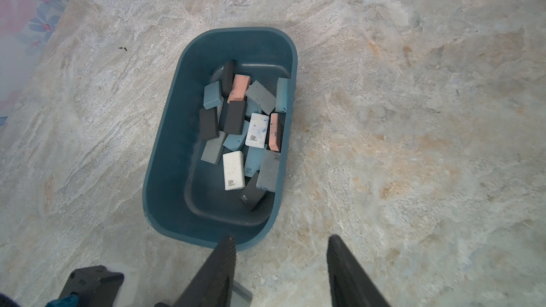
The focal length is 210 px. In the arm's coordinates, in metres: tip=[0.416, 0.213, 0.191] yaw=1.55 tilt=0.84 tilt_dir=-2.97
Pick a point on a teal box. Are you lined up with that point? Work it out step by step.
Teal box: pixel (172, 151)
Going straight down, the gripper lands at: (313, 224)
Offset right in the image: about -0.176 m
Offset up in the image: about 0.082 m
Image right, in the arm's axes = (cos(yaw), sin(yaw)) = (cos(1.55), sin(1.55)) = (0.021, 1.000)
Image up, in the arm's axes = (-sin(yaw), cos(yaw)) = (-1.000, 0.021)
Move = offset right * image right + offset up * image up = -0.176 * (0.021, 1.000) + 0.082 * (-1.000, 0.021) = (-0.086, -0.174) m
New position = tip + move = (0.416, 0.213) + (-0.086, -0.174) = (0.330, 0.039) m
Distance to move = sqrt((-0.086)^2 + (-0.174)^2) = 0.194 m
Lined up (within 0.02 m)? 0.194 >= 0.02, so no
